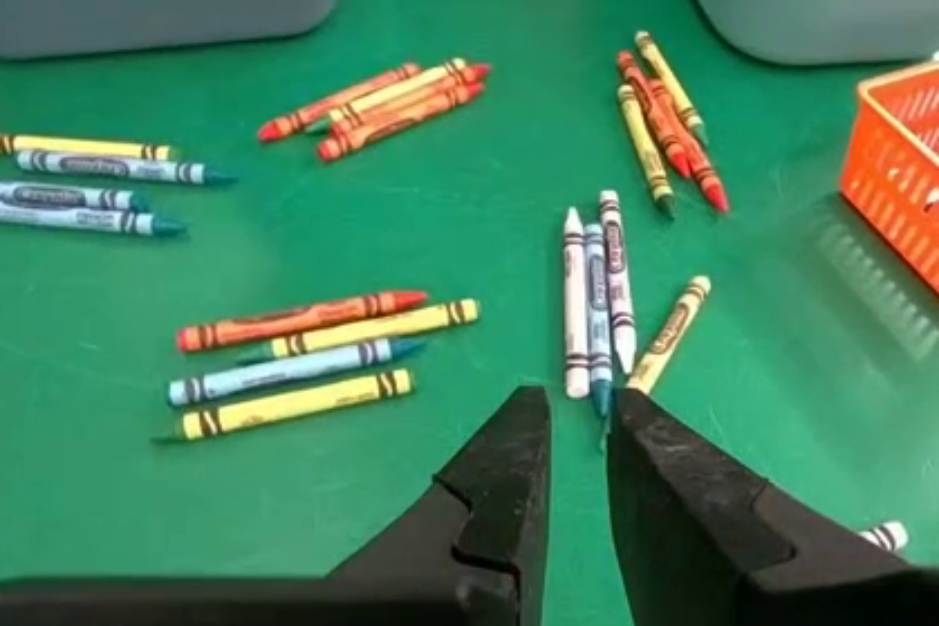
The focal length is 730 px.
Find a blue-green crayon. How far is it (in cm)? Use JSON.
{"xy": [209, 387], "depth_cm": 25.6}
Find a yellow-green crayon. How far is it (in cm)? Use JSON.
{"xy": [453, 313], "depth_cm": 28.4}
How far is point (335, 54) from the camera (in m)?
0.382
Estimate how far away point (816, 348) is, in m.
0.299
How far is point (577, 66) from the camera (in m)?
0.395
